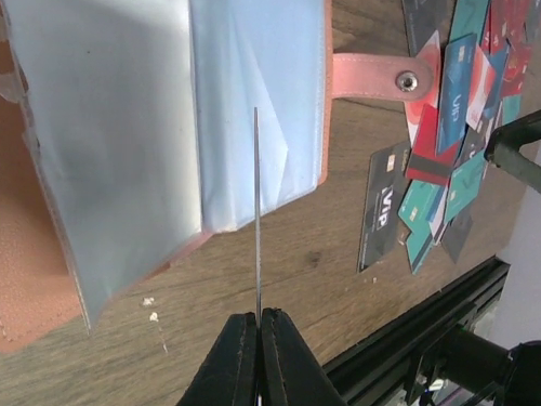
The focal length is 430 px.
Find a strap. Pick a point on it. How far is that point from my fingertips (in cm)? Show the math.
Where the fingertips would meet: at (259, 337), depth ≈ 9.5 cm
Strap: at (368, 76), depth ≈ 21.0 cm
Ahead = object depth − fingertip depth = 21.0 − 9.5 = 11.5 cm
Right of the fingertips ≈ 5.5 cm
Down from the fingertips ≈ -8.7 cm
Total distance = √(ahead² + right² + down²) = √(11.5² + 5.5² + (-8.7)²) = 15.4 cm
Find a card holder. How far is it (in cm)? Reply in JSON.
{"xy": [102, 173], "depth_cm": 11.9}
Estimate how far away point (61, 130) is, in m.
0.108
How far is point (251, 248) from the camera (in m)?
0.199
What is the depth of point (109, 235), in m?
0.125
